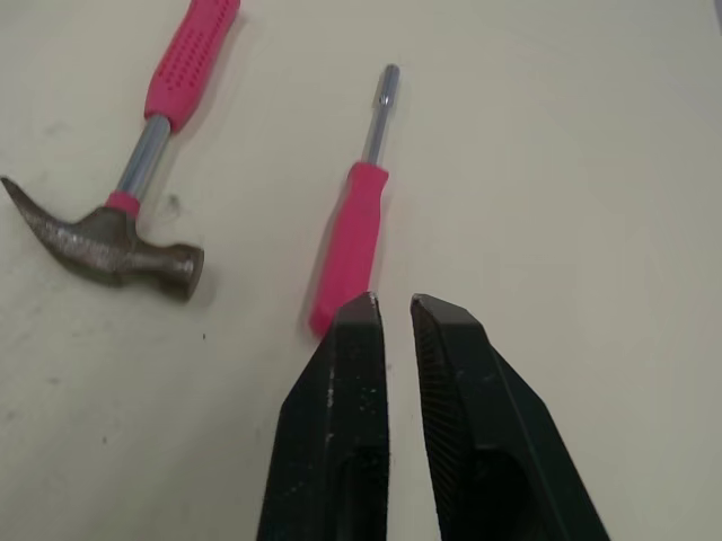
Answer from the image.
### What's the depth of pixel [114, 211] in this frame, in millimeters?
161

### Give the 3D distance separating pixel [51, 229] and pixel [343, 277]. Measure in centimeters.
10.5

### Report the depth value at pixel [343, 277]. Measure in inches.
6.7

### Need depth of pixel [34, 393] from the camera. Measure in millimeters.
141

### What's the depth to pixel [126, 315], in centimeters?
15.8

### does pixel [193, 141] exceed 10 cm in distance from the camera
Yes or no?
yes

